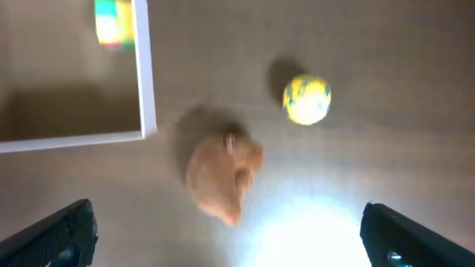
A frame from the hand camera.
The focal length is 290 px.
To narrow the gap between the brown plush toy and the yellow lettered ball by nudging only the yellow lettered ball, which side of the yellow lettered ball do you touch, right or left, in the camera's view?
right
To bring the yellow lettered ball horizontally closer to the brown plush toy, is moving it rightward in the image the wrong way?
yes
